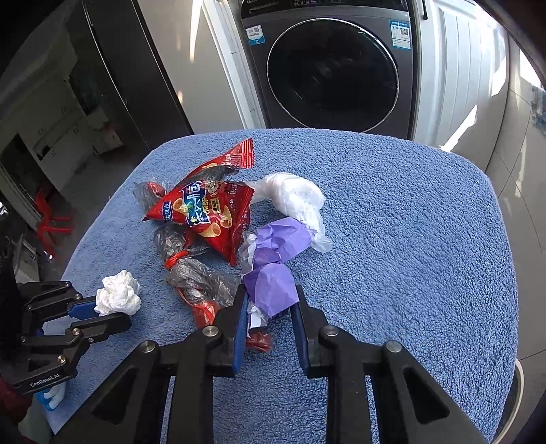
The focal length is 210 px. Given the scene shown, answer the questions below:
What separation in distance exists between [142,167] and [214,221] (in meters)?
0.306

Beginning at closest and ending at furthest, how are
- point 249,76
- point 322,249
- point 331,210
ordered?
point 322,249 < point 331,210 < point 249,76

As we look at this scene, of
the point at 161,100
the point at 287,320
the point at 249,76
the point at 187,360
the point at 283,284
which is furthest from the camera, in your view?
the point at 161,100

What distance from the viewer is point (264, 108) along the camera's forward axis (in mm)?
799

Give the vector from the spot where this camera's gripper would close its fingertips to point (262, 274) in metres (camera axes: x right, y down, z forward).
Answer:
(-0.005, -0.018, -0.021)

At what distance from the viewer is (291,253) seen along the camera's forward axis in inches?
4.99

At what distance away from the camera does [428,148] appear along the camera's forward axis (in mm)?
197

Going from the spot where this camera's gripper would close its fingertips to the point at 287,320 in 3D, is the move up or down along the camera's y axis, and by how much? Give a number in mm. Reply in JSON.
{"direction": "down", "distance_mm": 19}

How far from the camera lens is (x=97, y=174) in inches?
78.75

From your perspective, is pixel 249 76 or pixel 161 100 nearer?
pixel 249 76

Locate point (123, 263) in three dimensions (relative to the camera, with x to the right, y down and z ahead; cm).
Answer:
(-17.2, 3.0, 20.3)

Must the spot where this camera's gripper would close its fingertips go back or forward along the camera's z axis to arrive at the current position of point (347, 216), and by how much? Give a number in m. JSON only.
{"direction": "forward", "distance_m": 0.040}

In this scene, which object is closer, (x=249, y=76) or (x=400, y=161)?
(x=400, y=161)

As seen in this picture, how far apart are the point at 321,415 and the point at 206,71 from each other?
996 millimetres

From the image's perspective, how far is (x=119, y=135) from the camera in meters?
1.270

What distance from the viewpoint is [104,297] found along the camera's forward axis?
0.395 ft

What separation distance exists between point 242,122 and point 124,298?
0.887 meters

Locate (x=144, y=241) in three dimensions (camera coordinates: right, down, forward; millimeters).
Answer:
(-145, 5, 215)

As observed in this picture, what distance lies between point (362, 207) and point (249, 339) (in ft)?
0.457

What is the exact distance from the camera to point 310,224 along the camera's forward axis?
0.494 ft

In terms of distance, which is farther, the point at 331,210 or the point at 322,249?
the point at 331,210

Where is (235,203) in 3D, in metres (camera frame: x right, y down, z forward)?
(-0.026, -0.027, 0.160)

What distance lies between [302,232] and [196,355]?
3.71 inches

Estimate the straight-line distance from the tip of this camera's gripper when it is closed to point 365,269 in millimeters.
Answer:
71

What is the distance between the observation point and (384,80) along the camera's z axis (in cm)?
47.2

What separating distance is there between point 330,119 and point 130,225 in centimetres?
76.7

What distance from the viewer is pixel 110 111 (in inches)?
41.08
